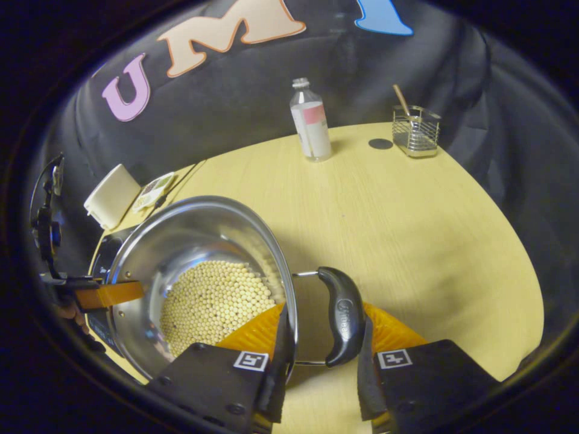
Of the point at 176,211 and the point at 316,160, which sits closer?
the point at 176,211

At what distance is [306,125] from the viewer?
322 millimetres

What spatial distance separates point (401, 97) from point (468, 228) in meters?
0.331

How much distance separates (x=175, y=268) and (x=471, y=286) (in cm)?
41.0

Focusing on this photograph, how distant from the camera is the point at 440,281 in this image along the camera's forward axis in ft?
0.537

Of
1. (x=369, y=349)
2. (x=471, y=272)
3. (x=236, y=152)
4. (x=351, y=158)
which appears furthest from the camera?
(x=236, y=152)

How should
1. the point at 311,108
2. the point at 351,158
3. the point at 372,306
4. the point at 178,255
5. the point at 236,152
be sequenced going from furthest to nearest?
the point at 236,152 → the point at 351,158 → the point at 311,108 → the point at 178,255 → the point at 372,306

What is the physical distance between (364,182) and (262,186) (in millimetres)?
194

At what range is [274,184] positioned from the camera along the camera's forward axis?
14.49 inches

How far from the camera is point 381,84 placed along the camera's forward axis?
13.54 inches

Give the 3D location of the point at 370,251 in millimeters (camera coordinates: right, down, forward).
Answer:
(100, 49, 223)

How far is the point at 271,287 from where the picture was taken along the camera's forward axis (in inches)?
7.70

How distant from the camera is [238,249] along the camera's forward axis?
225mm

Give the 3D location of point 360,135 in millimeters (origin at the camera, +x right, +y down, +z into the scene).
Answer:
(170, -236, 423)

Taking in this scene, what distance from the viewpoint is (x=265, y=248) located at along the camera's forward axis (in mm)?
165

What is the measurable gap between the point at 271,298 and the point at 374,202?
0.695 ft

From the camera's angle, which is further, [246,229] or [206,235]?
[206,235]

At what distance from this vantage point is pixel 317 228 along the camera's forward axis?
10.59 inches

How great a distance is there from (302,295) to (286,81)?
1.676 ft

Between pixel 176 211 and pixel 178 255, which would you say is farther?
pixel 178 255

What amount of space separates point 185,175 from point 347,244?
1.750ft

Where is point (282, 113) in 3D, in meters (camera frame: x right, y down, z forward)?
(-0.029, -0.315, 0.454)

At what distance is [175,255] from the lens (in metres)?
0.251
